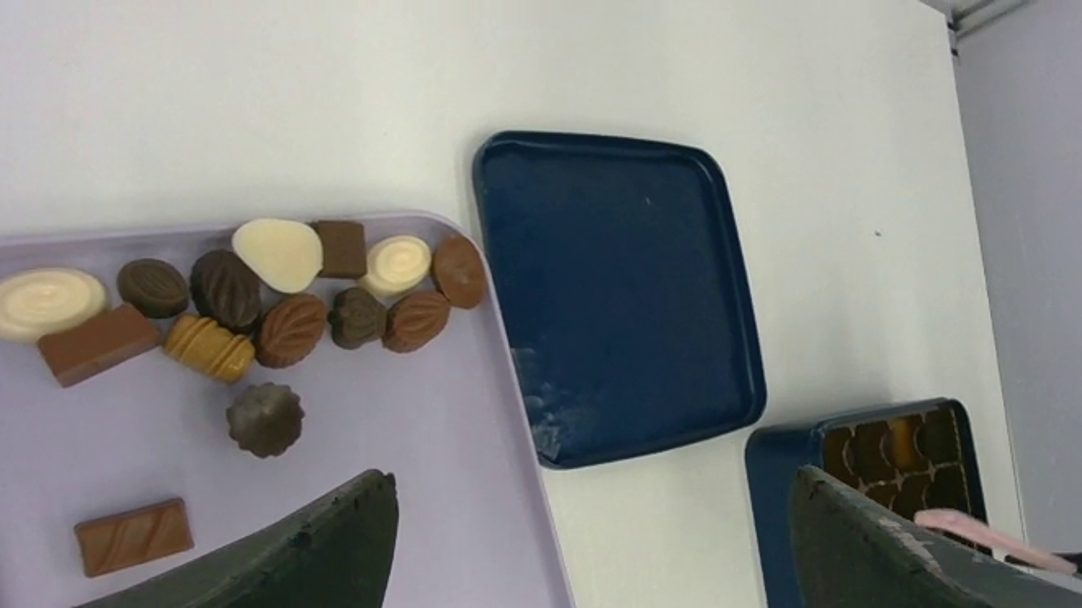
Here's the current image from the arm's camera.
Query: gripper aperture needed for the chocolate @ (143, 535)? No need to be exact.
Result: 19 mm, roughly.
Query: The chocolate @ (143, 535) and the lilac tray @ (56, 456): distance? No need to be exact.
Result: It's about 42 mm.
